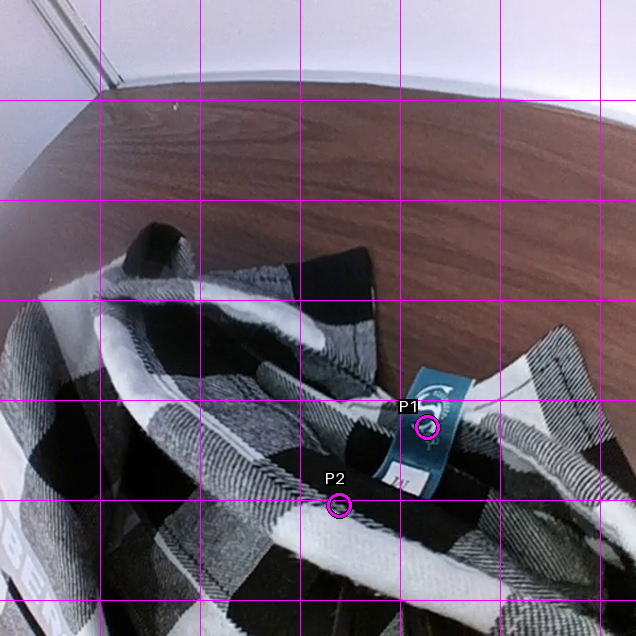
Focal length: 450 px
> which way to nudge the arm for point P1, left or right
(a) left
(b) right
(b) right
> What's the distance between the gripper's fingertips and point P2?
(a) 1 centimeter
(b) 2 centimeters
(b) 2 centimeters
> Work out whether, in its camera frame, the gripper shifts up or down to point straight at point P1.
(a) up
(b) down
(a) up
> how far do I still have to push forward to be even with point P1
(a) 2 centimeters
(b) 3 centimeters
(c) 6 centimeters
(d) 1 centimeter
(b) 3 centimeters
